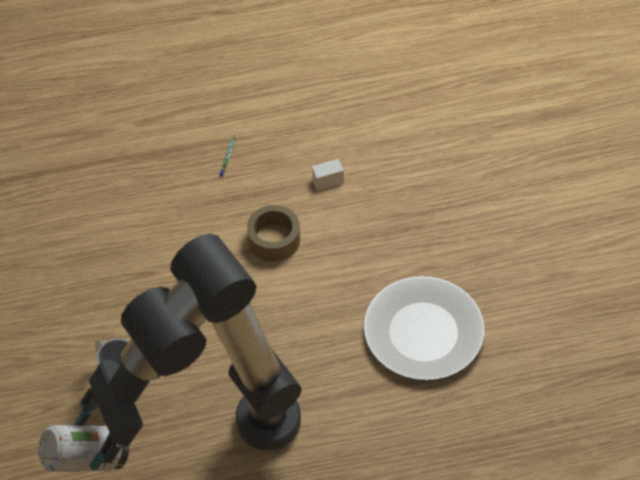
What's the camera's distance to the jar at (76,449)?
1.99 m.
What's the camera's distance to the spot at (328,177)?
2.65 m.
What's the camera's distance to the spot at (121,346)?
2.36 m.
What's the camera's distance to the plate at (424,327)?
2.48 m.
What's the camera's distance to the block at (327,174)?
2.64 m.
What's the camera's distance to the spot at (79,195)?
2.67 m.
